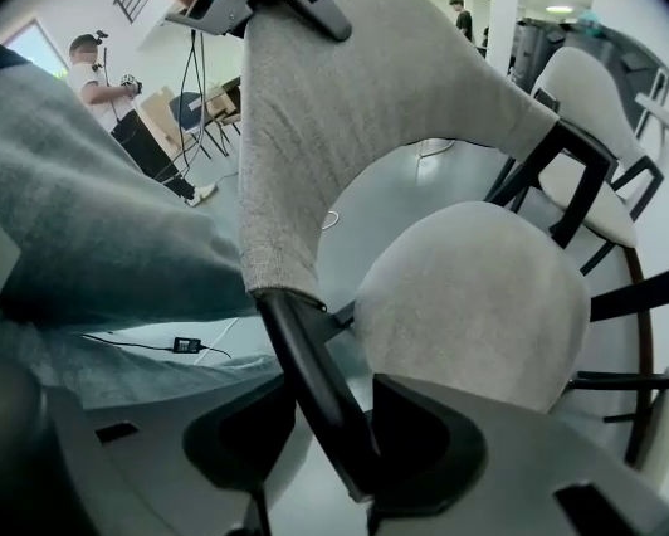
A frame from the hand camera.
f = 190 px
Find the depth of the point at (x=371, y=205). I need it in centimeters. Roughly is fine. Approximately 96 centimeters
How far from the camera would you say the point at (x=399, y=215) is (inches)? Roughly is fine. Approximately 35 inches
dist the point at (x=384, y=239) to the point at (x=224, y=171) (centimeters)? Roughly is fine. Approximately 167 centimeters
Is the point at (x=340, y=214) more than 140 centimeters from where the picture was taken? No
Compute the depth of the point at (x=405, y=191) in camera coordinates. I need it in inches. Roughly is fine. Approximately 38 inches
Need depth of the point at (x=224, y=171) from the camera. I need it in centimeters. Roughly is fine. Approximately 157 centimeters
